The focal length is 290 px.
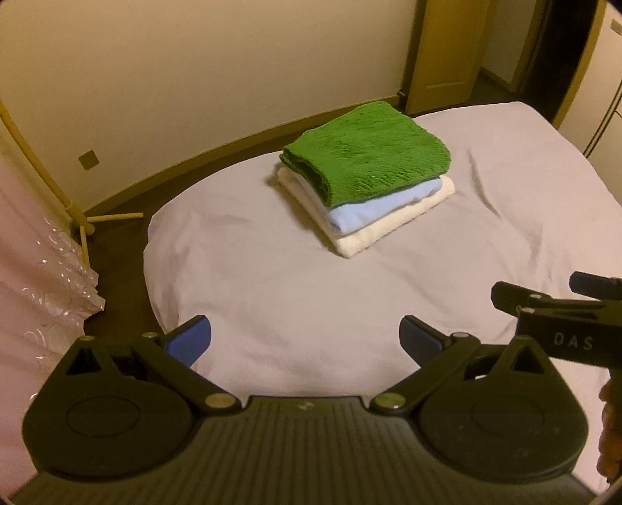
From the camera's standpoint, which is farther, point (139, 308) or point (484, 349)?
point (139, 308)

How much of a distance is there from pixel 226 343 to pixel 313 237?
233 mm

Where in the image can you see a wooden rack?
[51,175]

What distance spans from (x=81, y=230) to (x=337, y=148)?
1171 millimetres

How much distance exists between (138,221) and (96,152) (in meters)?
0.416

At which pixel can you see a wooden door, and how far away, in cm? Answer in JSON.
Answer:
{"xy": [447, 51], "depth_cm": 137.8}

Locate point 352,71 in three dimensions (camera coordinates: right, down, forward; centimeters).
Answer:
(25.6, -99.5, 141.6)

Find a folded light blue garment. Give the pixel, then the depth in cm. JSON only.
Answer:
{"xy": [385, 204], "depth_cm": 47.5}

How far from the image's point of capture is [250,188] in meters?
0.553

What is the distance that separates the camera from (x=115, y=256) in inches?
45.49

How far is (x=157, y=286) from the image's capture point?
0.516 m

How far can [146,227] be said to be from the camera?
124.9 centimetres

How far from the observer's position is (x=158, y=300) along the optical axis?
1.658 ft

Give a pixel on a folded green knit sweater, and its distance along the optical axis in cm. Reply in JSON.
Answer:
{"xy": [366, 155], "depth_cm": 45.9}

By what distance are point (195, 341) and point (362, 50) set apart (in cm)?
168.7

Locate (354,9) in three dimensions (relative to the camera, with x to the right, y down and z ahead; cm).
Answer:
(23.9, -119.2, 108.0)

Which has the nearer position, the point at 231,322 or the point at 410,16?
the point at 231,322

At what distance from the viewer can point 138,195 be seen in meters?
1.360

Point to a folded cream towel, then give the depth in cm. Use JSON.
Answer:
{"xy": [393, 225], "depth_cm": 51.7}

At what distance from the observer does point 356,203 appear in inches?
18.27

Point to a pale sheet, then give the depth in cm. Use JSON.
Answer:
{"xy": [296, 295], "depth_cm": 45.0}

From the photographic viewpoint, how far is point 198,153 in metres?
1.398

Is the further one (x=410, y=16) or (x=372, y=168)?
(x=410, y=16)
